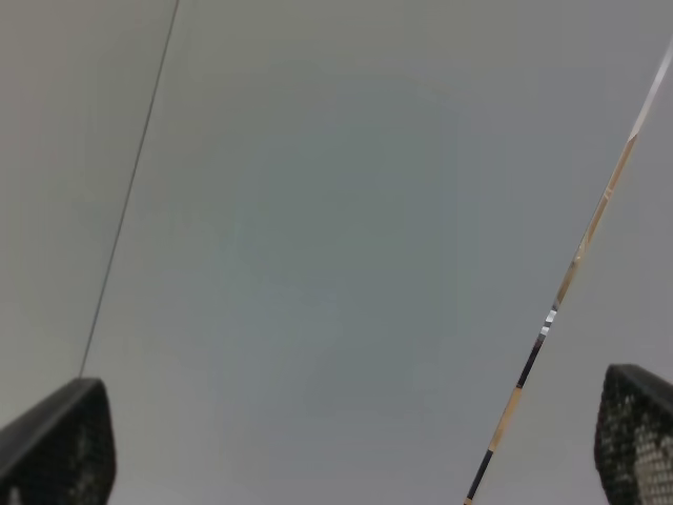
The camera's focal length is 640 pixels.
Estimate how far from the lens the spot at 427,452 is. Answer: 52.3 centimeters.
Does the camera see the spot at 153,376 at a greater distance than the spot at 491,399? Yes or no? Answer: Yes.
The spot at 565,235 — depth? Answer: 47.0 centimeters.
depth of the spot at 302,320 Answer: 54.5 centimeters.
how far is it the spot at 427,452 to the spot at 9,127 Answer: 48.3 centimeters.
